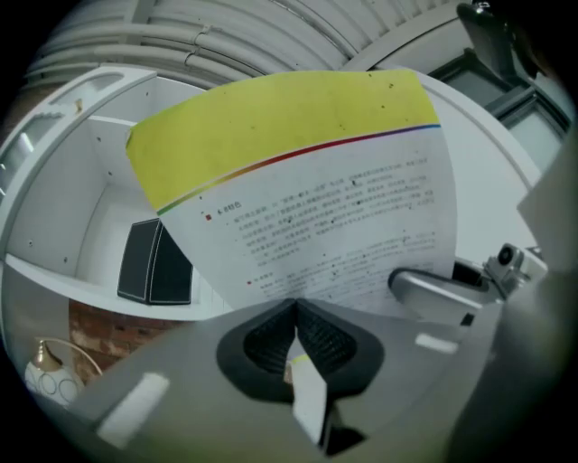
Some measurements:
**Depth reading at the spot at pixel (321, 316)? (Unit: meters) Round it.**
0.07 meters

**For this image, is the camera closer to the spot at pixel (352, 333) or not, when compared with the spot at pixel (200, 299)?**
yes

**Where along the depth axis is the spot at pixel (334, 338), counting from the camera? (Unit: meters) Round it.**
0.06 meters

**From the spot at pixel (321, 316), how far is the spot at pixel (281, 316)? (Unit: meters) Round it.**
0.03 meters

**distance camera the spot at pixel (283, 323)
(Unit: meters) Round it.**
0.08 meters

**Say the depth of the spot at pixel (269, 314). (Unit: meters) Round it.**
0.08 meters

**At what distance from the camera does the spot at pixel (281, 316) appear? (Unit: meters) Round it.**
0.08 meters

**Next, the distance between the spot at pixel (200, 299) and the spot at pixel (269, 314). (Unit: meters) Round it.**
0.14 meters

